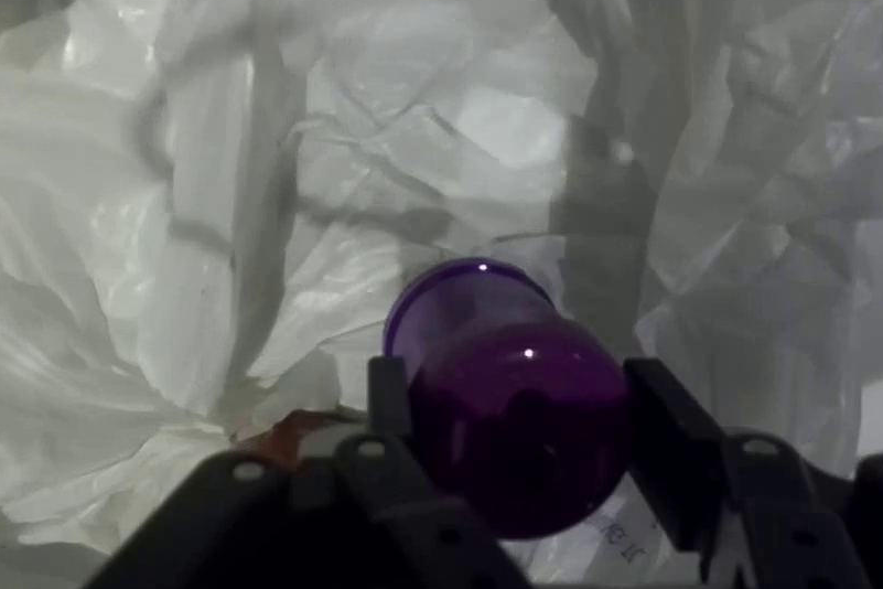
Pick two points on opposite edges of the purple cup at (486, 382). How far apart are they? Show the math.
Real size ≈ 6.4 cm
Opposite edges: (400, 296), (604, 501)
Size in pixels = √((604 − 400)² + (501 − 296)²) = 289 px
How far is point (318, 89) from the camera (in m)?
0.18
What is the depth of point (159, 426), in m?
0.21
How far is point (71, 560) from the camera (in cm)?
23.7
